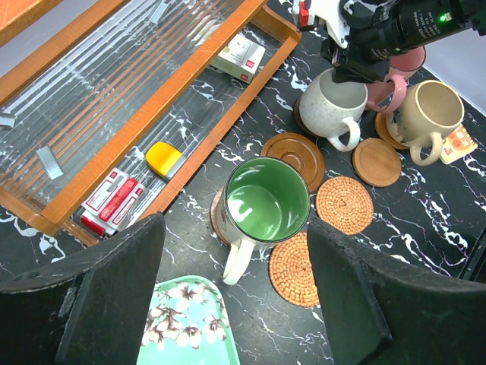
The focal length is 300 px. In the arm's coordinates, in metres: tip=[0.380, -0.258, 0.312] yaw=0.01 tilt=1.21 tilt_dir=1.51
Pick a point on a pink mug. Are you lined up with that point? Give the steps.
Pink mug: at (404, 65)
Spot straight below the gripper: (199, 264)
Error right in the image ≈ 0.272 m
Error up in the image ≈ 0.271 m
Image right, in the arm's axes = (cos(yaw), sin(yaw)) = (cos(0.01), sin(0.01)) = (1.000, 0.010)
Image up, in the arm's axes = (-sin(yaw), cos(yaw)) = (-0.010, 1.000)
Move = error right × image right + error up × image up = 0.272 × (1.000, 0.010) + 0.271 × (-0.010, 1.000) = (0.269, 0.274) m
Target = tip + move = (0.380, -0.258) + (0.269, 0.274) = (0.649, 0.016) m
Length of the move = √(0.269² + 0.274²) = 0.384 m
Lined up (within 0.02 m)? 0.384 ≥ 0.02, so no
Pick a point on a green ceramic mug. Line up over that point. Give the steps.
Green ceramic mug: at (263, 205)
Spot straight below the gripper: (199, 264)
Error right in the image ≈ 0.090 m
Error up in the image ≈ 0.084 m
Image right, in the arm's axes = (cos(yaw), sin(yaw)) = (cos(0.01), sin(0.01)) = (1.000, 0.010)
Image up, in the arm's axes = (-sin(yaw), cos(yaw)) = (-0.010, 1.000)
Move = error right × image right + error up × image up = 0.090 × (1.000, 0.010) + 0.084 × (-0.010, 1.000) = (0.089, 0.085) m
Target = tip + move = (0.380, -0.258) + (0.089, 0.085) = (0.469, -0.173) m
Length of the move = √(0.089² + 0.085²) = 0.123 m
Lined up before the move (within 0.02 m)? 0.123 ≥ 0.02, so no
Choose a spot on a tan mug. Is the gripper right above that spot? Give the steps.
Tan mug: at (415, 131)
Spot straight below the gripper: (199, 264)
Error right in the image ≈ 0.324 m
Error up in the image ≈ 0.203 m
Image right, in the arm's axes = (cos(yaw), sin(yaw)) = (cos(0.01), sin(0.01)) = (1.000, 0.010)
Image up, in the arm's axes = (-sin(yaw), cos(yaw)) = (-0.010, 1.000)
Move = error right × image right + error up × image up = 0.324 × (1.000, 0.010) + 0.203 × (-0.010, 1.000) = (0.322, 0.206) m
Target = tip + move = (0.380, -0.258) + (0.322, 0.206) = (0.702, -0.052) m
Length of the move = √(0.322² + 0.206²) = 0.382 m
Lined up (within 0.02 m)? 0.382 ≥ 0.02, so no
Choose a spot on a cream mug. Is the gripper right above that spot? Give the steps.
Cream mug: at (331, 106)
Spot straight below the gripper: (199, 264)
Error right in the image ≈ 0.172 m
Error up in the image ≈ 0.214 m
Image right, in the arm's axes = (cos(yaw), sin(yaw)) = (cos(0.01), sin(0.01)) = (1.000, 0.010)
Image up, in the arm's axes = (-sin(yaw), cos(yaw)) = (-0.010, 1.000)
Move = error right × image right + error up × image up = 0.172 × (1.000, 0.010) + 0.214 × (-0.010, 1.000) = (0.170, 0.216) m
Target = tip + move = (0.380, -0.258) + (0.170, 0.216) = (0.550, -0.042) m
Length of the move = √(0.170² + 0.216²) = 0.275 m
Lined up (within 0.02 m)? 0.275 ≥ 0.02, so no
